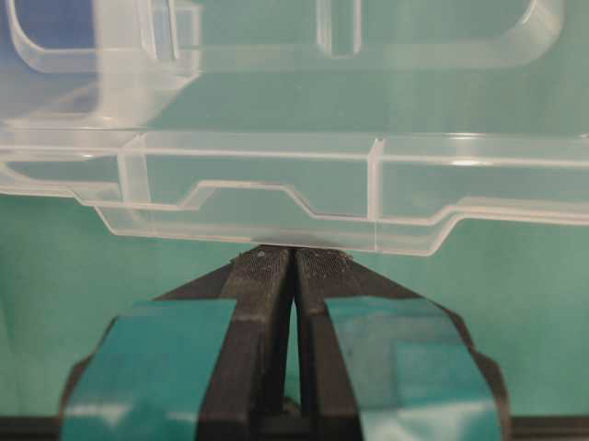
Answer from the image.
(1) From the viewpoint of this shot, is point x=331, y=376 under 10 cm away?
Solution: Yes
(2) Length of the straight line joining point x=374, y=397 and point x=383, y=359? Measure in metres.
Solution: 0.008 m
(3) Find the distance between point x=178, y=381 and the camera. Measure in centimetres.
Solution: 7.0 cm
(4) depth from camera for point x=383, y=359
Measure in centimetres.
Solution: 7.5 cm
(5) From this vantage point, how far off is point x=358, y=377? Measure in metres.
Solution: 0.072 m
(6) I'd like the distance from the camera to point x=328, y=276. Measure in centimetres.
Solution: 10.8 cm
